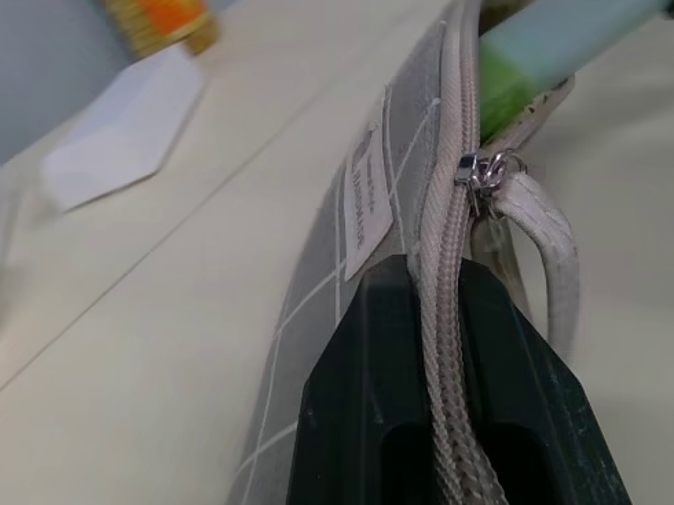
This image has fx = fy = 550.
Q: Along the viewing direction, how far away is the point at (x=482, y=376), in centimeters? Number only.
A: 6.4
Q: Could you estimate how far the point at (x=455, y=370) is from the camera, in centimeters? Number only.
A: 6.7
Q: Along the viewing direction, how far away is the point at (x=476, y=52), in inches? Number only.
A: 4.5
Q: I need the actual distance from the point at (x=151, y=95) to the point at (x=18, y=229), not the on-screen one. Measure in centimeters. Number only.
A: 14.1
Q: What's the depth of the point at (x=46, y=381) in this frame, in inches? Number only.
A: 10.1
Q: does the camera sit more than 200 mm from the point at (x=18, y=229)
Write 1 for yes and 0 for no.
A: 1
